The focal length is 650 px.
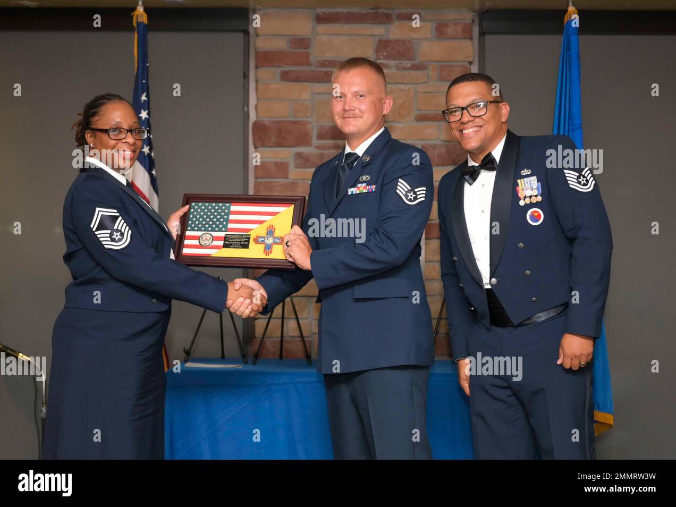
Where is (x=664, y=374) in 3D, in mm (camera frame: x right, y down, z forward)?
(1844, 683, 3687)

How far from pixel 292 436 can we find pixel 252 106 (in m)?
1.85

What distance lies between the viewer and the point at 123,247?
7.51 ft

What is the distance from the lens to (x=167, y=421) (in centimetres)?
293

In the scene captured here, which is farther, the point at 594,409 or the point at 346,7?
the point at 346,7

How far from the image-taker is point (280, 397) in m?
2.94

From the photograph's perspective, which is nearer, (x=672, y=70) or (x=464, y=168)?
(x=464, y=168)

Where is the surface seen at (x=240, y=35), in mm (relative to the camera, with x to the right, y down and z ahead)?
(-549, -1225, 3671)

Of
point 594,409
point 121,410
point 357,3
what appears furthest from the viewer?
point 357,3

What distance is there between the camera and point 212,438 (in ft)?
9.56

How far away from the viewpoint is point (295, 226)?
2.56 meters

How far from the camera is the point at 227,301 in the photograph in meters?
2.54

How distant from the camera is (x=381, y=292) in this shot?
2348 mm

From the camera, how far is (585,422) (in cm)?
231

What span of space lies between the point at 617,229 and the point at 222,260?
2.36m

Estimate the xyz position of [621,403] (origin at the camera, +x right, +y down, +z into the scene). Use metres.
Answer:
(1.60, 0.85, 3.68)

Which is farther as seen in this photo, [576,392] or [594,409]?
[594,409]

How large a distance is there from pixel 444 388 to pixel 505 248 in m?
0.80

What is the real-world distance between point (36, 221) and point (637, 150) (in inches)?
136

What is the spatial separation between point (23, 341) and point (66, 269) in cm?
47

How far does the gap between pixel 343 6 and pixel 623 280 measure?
7.21ft

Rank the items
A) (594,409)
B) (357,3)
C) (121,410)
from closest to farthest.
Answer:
1. (121,410)
2. (594,409)
3. (357,3)

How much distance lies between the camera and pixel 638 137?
3727 millimetres
